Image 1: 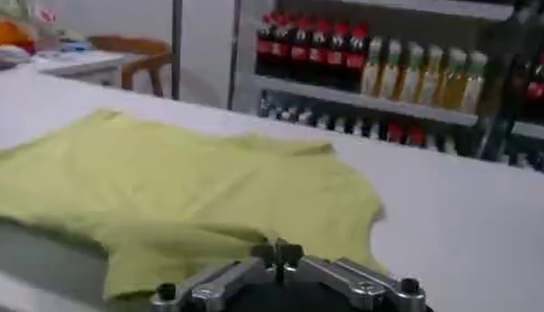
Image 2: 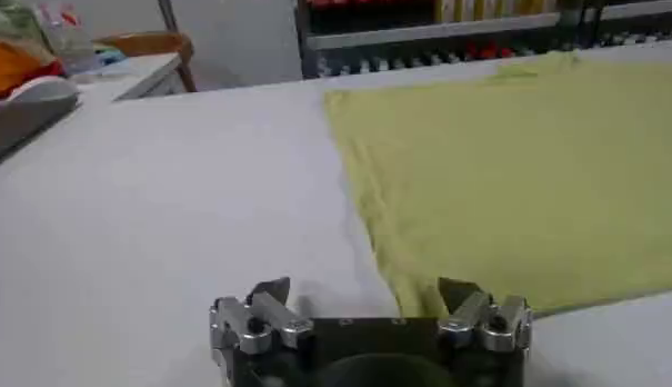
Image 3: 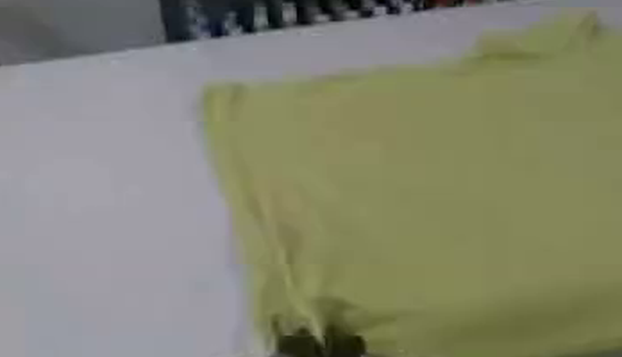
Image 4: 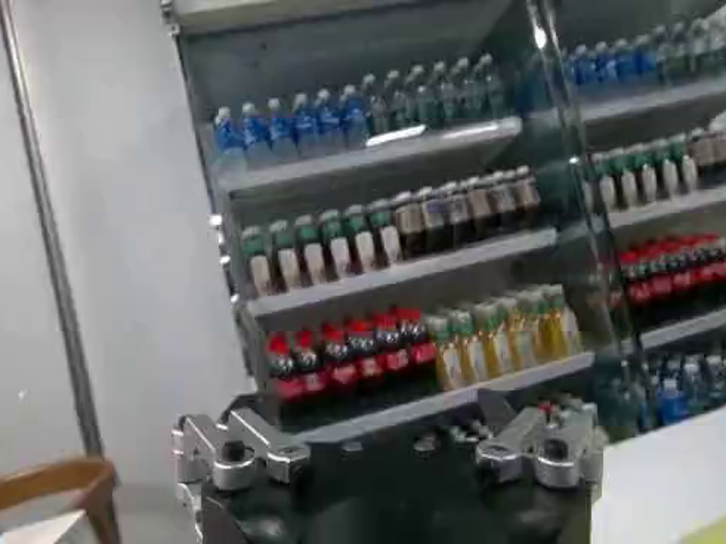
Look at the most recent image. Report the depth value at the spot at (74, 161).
173.9 centimetres.
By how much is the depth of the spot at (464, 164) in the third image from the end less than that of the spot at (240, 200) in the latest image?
108.8 centimetres.
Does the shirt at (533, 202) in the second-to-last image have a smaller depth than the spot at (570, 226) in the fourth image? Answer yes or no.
Yes.
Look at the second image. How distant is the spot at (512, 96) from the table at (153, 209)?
44.8 centimetres.
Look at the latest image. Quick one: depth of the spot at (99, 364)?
168.2 centimetres.
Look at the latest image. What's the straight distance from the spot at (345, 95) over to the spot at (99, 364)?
124.0 centimetres.
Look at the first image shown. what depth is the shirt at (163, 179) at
48.4 centimetres.
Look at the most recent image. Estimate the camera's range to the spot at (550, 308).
138.6 centimetres.
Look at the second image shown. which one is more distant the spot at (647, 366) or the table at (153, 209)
The table at (153, 209).
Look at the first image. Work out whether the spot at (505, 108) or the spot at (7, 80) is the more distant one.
The spot at (505, 108).
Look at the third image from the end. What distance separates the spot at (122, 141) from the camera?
48.5 centimetres.
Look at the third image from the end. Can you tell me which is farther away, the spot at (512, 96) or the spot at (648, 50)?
The spot at (648, 50).
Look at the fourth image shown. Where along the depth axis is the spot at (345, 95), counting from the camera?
137.2 centimetres.
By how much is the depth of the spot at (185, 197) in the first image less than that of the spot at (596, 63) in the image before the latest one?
10.5 centimetres.
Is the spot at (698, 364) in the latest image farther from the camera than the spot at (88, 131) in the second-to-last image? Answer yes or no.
Yes.
